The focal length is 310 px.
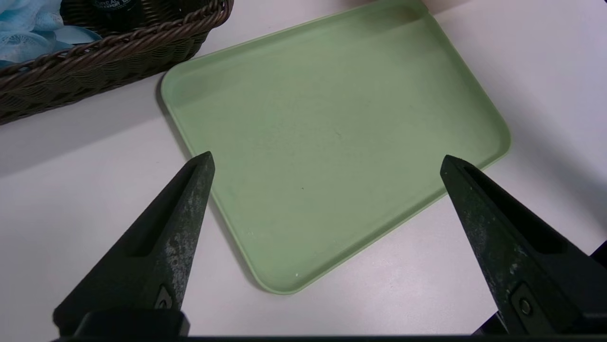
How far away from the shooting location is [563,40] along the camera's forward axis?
505mm

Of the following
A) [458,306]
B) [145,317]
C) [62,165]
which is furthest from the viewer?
[458,306]

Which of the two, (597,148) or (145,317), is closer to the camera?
(145,317)

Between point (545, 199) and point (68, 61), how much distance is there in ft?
1.760

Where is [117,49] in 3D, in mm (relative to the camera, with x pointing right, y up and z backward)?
(-142, 94, -231)

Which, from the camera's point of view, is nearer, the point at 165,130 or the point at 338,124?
the point at 165,130

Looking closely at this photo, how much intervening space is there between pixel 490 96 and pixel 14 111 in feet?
1.820

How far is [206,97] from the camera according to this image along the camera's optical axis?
338 millimetres

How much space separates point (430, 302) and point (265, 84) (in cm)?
30.6

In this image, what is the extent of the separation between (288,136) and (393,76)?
170 millimetres

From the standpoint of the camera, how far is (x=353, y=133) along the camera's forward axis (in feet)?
1.195

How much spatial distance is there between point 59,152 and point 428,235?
0.396 m

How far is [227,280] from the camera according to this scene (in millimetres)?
293

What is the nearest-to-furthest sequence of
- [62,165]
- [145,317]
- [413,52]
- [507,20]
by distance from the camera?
[145,317] < [62,165] < [413,52] < [507,20]

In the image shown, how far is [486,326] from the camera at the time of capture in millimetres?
338

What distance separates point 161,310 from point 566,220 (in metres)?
0.506

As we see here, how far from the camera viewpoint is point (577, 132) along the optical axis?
449 mm

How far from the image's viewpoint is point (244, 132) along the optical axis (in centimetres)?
33.6

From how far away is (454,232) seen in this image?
359 millimetres

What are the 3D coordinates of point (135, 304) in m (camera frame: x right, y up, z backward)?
(-0.035, -0.027, -0.063)

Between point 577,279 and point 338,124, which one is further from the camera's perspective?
point 338,124

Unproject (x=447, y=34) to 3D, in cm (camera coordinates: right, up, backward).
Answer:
(21.5, 20.6, -45.2)

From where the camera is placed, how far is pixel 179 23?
0.828ft
